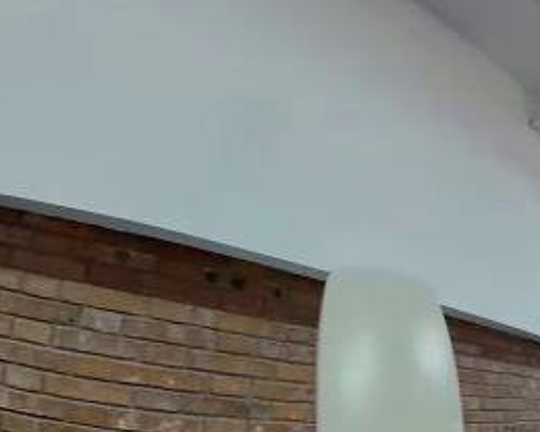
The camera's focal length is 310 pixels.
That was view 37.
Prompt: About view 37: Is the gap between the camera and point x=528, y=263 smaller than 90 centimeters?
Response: No

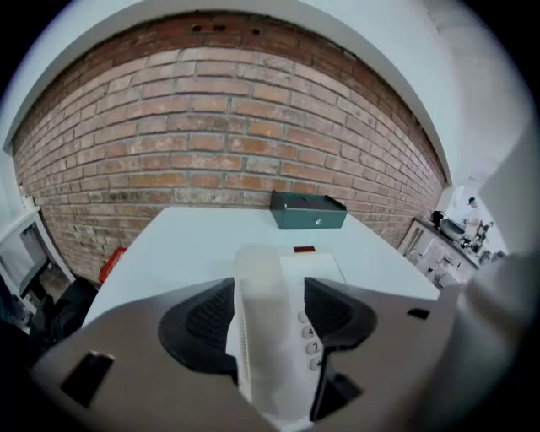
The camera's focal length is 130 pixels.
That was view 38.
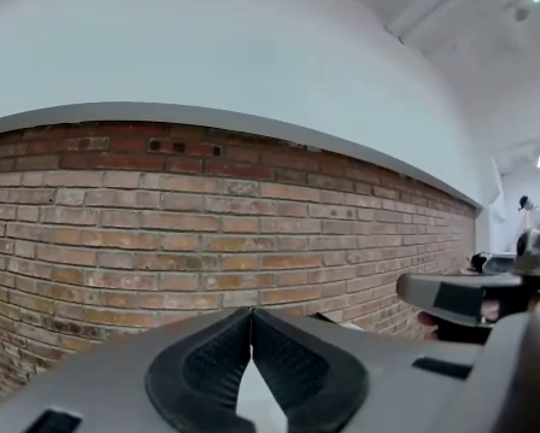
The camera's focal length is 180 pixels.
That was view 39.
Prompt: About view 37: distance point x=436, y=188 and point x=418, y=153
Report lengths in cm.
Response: About 15.8 centimeters

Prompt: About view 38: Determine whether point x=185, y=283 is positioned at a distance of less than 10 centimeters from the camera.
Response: No

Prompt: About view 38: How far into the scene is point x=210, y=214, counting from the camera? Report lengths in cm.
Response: About 40.7 centimeters

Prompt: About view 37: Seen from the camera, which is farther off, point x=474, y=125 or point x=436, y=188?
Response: Point x=474, y=125

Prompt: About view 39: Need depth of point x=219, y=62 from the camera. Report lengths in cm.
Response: About 42.8 centimeters

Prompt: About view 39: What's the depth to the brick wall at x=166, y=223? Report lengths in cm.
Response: About 47.4 centimeters

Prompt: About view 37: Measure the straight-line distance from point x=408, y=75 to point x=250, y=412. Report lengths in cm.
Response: About 147.1 centimeters

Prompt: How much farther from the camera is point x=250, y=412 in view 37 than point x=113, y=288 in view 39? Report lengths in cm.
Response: 39.4 centimeters

